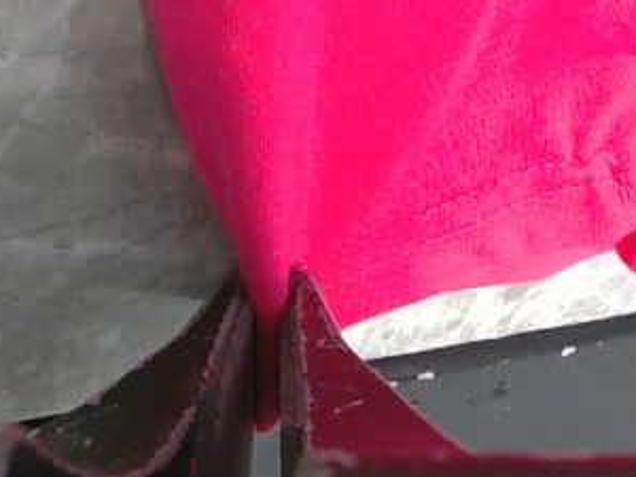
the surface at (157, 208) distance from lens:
13 centimetres
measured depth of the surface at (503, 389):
23 centimetres
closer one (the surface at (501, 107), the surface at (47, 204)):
the surface at (47, 204)
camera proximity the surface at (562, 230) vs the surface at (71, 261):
the surface at (71, 261)
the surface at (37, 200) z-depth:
12 centimetres
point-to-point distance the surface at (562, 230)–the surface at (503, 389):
7 centimetres
